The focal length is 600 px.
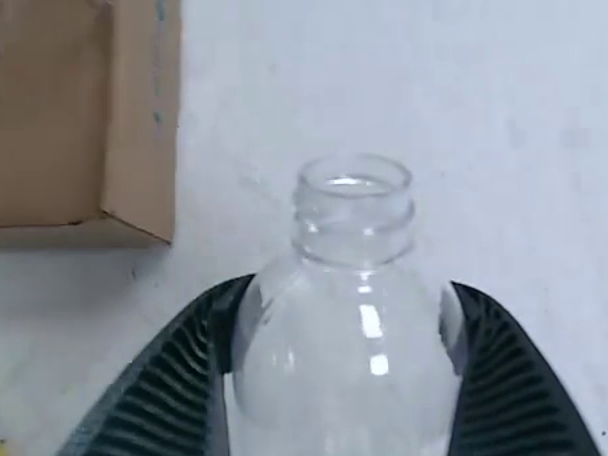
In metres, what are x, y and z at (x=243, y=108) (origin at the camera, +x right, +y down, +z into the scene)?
(-0.028, -0.055, 0.279)

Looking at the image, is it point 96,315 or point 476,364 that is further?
point 96,315

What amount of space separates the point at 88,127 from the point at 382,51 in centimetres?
13.8

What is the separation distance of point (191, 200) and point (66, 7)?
120 millimetres

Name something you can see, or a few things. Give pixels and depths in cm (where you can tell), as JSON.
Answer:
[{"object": "clear bottle", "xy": [352, 302]}, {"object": "box wall", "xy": [139, 75], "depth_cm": 23.6}]

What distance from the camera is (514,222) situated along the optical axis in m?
0.241

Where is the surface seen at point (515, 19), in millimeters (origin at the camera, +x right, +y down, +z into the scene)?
(94, -93, 264)

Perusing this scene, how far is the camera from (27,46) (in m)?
0.304

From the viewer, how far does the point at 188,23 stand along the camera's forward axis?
297 millimetres

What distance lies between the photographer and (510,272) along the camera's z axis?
0.236 meters

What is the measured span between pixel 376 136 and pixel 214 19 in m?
0.100

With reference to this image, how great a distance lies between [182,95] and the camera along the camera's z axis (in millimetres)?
287

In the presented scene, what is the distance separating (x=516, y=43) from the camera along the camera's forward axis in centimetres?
26.1

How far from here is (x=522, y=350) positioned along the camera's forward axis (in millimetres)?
110

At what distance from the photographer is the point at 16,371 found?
26.5 centimetres

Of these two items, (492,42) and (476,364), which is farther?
(492,42)

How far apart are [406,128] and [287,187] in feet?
0.191
